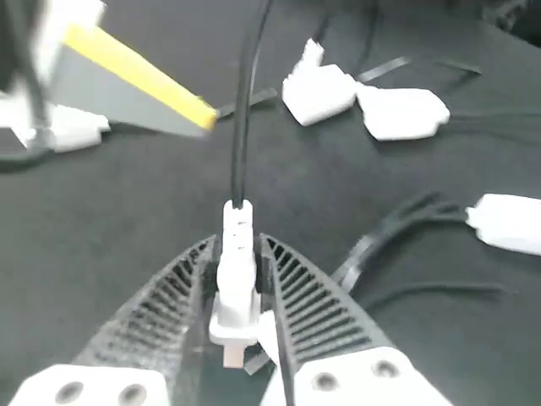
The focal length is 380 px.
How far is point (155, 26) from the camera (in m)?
0.350
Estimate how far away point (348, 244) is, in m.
0.242
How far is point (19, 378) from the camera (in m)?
0.194
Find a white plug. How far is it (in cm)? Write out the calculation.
Pixel: (318, 92)
Edge pixels: (291, 112), (337, 66)
Apparent span = √((337 - 291)² + (112 - 66)²) = 65 px
Real span ≈ 5.2 cm
Depth = focal length · real span / apparent span = 380 · 5.2 / 65 = 30.4 cm
